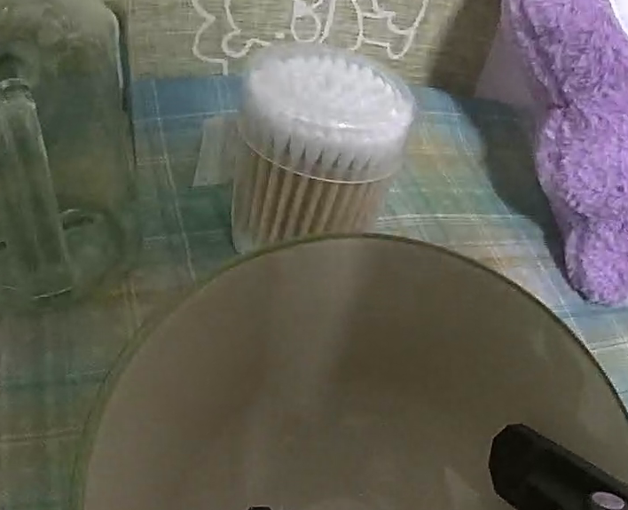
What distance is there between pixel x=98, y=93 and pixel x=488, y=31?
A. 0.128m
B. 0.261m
B
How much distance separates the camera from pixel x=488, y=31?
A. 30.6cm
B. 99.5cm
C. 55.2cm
A
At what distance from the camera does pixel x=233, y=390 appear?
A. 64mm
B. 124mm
B
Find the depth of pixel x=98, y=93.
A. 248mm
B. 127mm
B
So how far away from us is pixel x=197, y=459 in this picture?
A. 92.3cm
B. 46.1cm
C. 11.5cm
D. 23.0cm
C
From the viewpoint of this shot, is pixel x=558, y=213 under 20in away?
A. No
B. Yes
B
